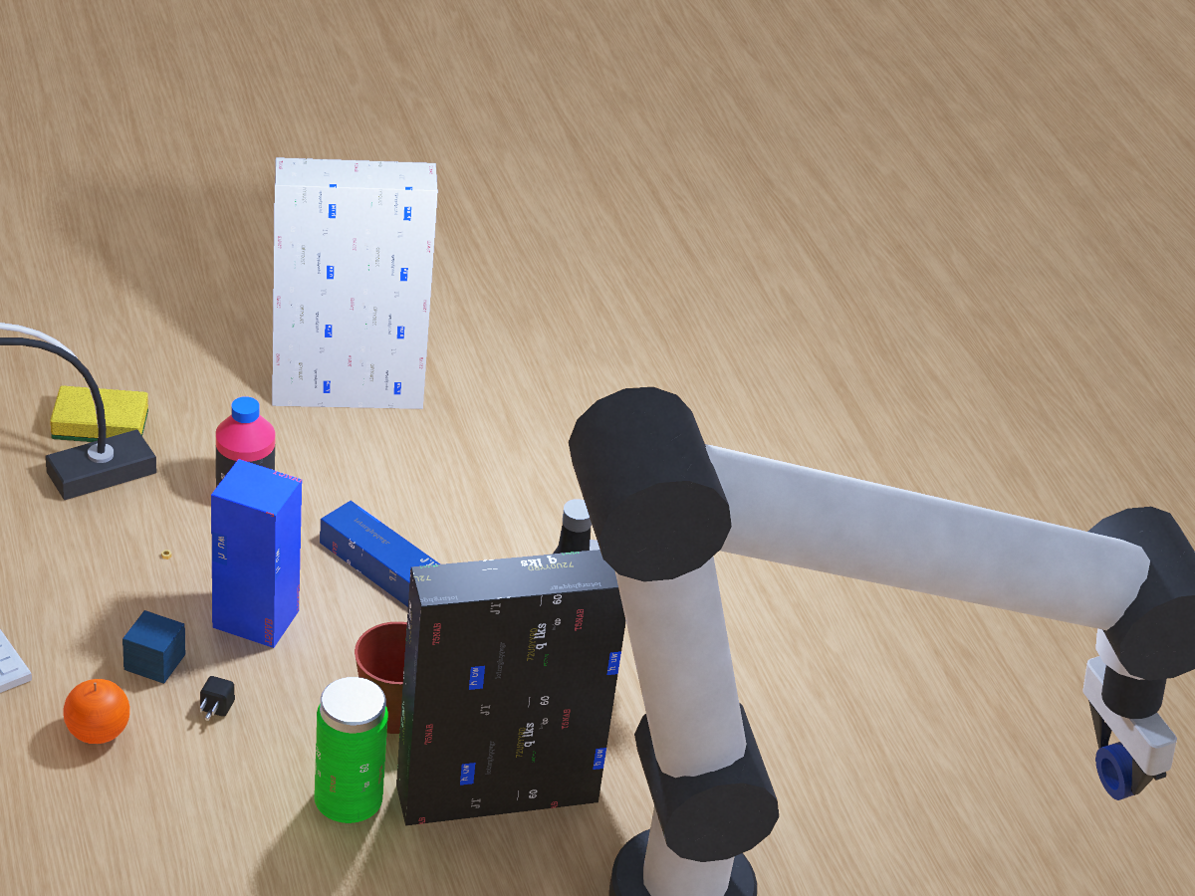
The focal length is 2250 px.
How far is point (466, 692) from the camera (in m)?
2.09
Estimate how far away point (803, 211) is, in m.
3.09
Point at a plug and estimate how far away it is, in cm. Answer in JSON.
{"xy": [217, 697], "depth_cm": 225.8}
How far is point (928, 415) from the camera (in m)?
2.77
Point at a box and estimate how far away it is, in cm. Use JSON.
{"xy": [256, 553], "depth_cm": 227.9}
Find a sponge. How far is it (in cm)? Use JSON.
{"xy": [83, 416], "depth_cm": 256.6}
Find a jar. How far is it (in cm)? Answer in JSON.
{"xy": [351, 750], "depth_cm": 211.4}
